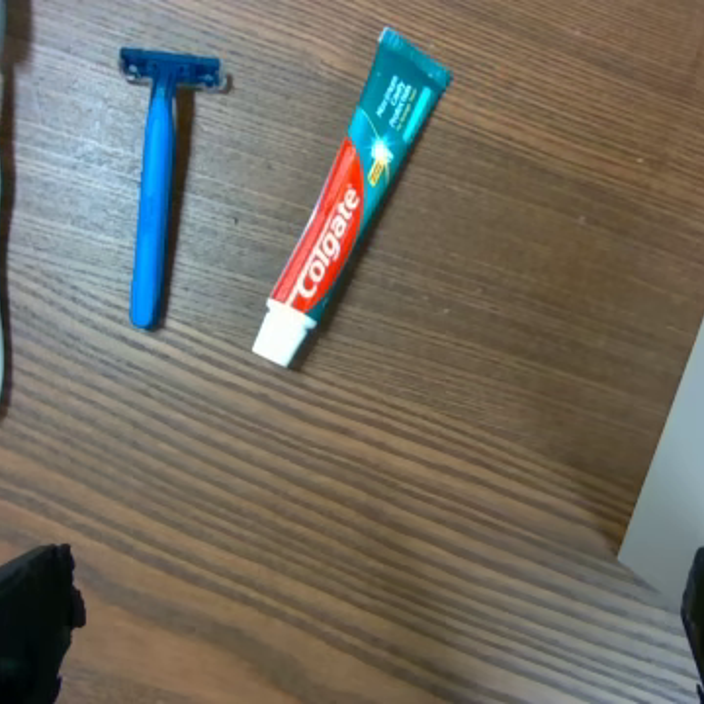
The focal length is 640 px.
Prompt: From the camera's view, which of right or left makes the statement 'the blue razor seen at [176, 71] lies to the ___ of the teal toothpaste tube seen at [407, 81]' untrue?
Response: right

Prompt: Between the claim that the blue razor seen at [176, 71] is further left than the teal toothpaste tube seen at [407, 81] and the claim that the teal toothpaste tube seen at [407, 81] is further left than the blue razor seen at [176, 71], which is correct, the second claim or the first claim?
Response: the first claim

